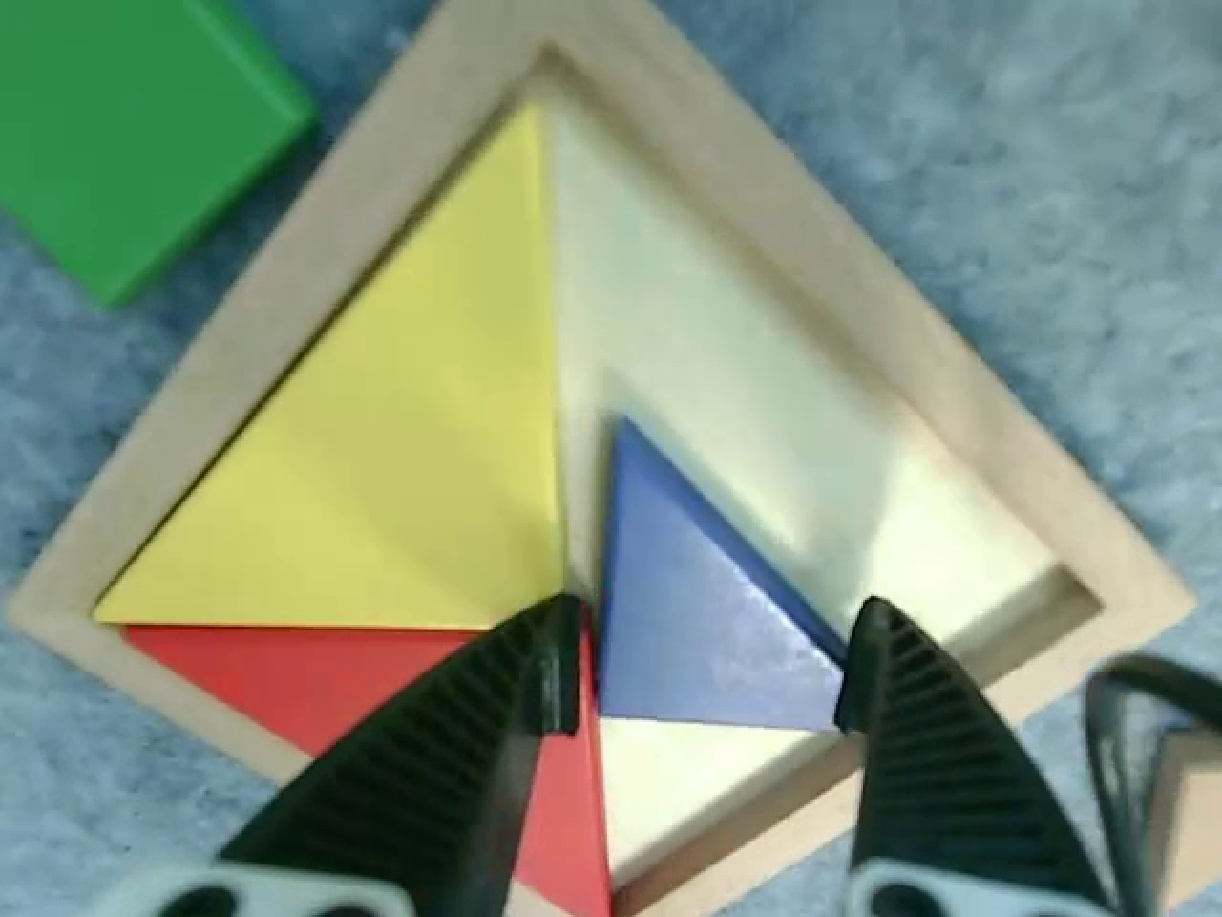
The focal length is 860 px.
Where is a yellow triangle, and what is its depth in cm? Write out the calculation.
Position in the image: (403, 461)
Edge pixels: (307, 354), (563, 572)
Span in pixels = sqrt((563 - 307)^2 + (572 - 354)^2) = 336 px
Actual span: about 4.3 cm
Depth = focal length * actual span / span in pixels = 860 * 4.3 / 336 = 11.0 cm
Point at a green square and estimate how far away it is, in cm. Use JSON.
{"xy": [134, 134], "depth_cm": 9.4}
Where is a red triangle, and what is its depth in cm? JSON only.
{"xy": [289, 669], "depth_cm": 12.6}
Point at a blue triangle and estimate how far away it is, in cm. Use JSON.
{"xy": [697, 619], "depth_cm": 12.0}
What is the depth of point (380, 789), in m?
0.086
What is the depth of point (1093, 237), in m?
0.105
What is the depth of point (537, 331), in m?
0.103
